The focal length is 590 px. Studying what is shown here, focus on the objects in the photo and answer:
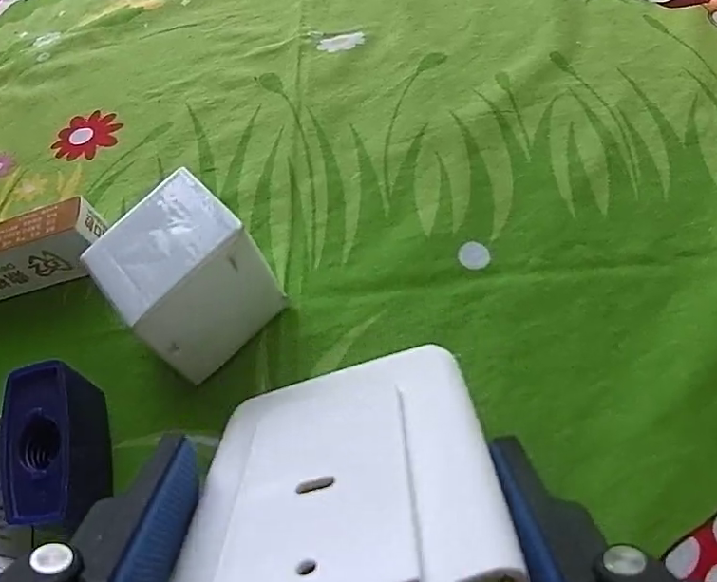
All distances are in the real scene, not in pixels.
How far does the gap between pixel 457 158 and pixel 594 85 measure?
0.068 metres

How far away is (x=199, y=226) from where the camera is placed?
0.484ft

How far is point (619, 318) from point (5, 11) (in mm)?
466

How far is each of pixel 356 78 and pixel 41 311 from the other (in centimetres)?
15.8

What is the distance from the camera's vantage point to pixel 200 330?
0.159m

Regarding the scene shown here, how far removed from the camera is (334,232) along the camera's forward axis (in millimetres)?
195

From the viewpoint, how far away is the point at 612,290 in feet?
0.549

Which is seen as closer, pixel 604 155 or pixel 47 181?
pixel 604 155

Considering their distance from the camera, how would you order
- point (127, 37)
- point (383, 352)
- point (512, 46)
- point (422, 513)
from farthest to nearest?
point (127, 37), point (512, 46), point (383, 352), point (422, 513)

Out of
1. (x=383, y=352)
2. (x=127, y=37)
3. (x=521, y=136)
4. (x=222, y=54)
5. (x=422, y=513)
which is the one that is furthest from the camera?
(x=127, y=37)

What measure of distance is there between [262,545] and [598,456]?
0.096 m

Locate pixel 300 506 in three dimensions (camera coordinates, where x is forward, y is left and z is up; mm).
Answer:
(102, 10, -40)

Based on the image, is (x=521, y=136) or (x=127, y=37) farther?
(x=127, y=37)

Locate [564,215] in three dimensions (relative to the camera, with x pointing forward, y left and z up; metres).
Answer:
(0.182, -0.067, 0.025)

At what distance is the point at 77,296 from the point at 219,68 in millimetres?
124

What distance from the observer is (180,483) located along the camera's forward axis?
104mm

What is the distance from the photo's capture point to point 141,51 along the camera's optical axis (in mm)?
274

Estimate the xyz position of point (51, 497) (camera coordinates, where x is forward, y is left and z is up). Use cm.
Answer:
(14.1, 8.6, -5.8)

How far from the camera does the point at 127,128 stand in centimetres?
24.4

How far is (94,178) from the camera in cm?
23.2

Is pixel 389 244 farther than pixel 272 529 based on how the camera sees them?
Yes

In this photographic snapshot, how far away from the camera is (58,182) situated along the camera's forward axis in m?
0.237
